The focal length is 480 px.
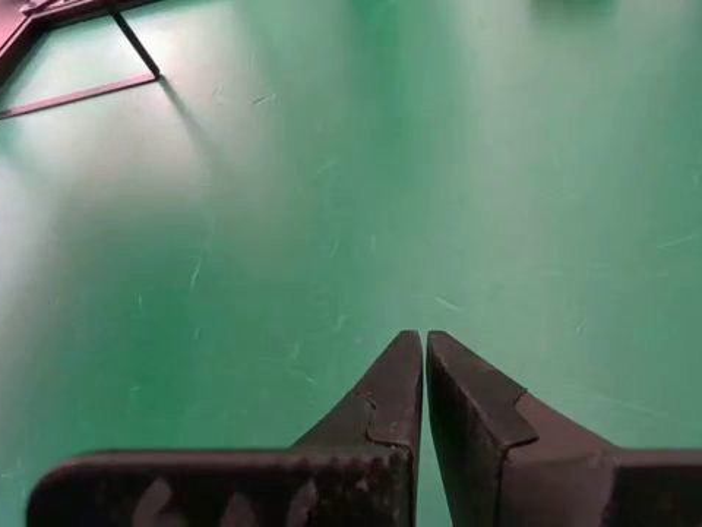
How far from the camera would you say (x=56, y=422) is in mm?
237

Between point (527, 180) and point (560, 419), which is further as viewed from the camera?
point (527, 180)

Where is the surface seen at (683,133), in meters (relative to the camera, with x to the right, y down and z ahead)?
(0.165, -0.064, 0.223)

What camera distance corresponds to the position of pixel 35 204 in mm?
356

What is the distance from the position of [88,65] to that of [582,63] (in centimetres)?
44.6

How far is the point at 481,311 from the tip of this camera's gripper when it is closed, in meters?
0.101

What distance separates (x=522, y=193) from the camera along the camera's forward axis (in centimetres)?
23.2

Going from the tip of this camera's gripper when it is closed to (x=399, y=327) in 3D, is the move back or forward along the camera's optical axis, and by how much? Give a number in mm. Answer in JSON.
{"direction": "forward", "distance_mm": 101}

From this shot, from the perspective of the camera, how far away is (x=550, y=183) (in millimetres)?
230

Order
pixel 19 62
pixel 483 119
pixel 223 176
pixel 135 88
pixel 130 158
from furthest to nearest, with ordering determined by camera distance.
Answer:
pixel 19 62
pixel 135 88
pixel 130 158
pixel 223 176
pixel 483 119

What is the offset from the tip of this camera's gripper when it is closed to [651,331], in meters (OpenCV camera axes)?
(0.100, 0.006, 0.067)

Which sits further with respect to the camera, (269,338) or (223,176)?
(223,176)

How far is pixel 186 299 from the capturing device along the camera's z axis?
258 millimetres

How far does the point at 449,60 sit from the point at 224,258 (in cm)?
19.4

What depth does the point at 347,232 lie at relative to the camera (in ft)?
0.827

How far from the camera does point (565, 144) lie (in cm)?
24.2

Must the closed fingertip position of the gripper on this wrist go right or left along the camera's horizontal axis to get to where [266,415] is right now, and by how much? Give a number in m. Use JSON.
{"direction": "left", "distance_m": 0.053}

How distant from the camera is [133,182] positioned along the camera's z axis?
1.102ft

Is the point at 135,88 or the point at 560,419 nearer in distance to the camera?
the point at 560,419

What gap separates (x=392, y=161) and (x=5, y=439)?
0.244m

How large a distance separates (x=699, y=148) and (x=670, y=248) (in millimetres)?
63

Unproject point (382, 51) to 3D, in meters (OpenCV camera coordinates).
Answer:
(0.023, -0.152, 0.340)

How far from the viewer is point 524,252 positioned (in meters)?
0.213

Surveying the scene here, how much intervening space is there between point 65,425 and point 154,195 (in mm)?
150

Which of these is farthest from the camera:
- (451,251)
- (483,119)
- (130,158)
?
(130,158)

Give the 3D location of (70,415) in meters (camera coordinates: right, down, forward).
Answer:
(-0.136, 0.074, 0.236)

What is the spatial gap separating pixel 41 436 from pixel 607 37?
0.381 m
